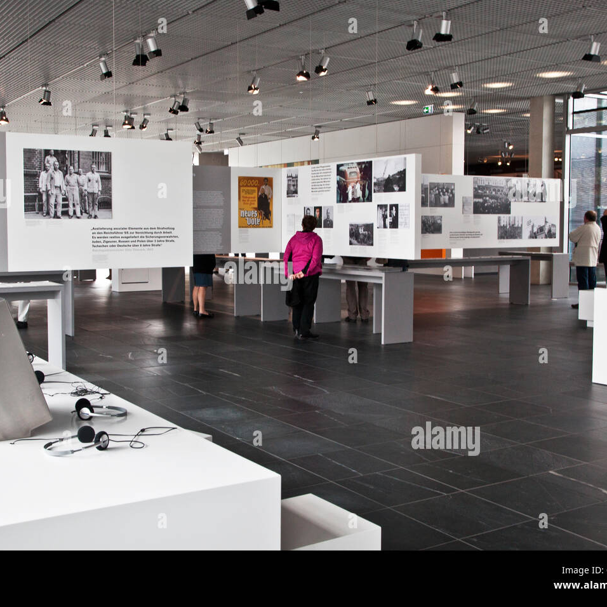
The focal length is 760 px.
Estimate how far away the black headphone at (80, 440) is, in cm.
235.5
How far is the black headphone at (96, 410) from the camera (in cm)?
275.0
